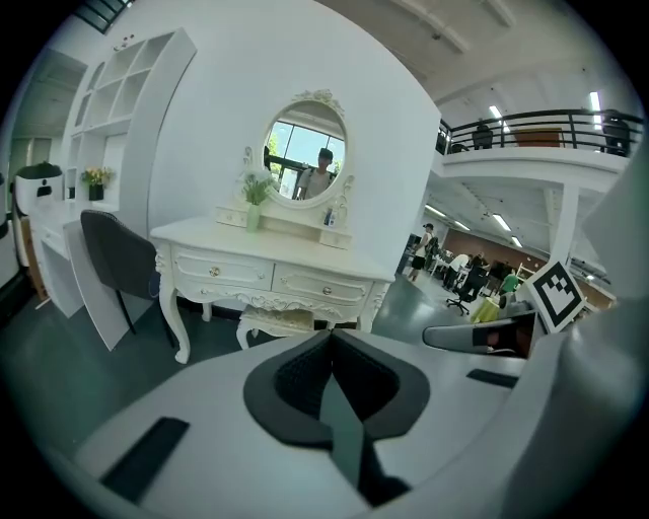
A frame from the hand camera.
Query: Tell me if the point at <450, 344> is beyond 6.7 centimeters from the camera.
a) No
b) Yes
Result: b
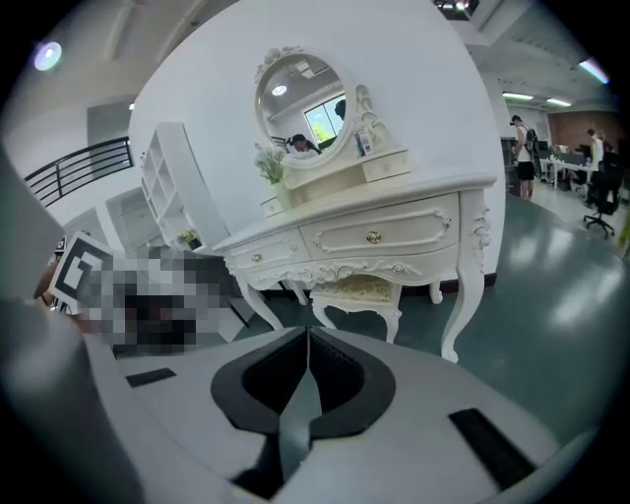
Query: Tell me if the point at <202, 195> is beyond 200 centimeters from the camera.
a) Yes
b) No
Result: b
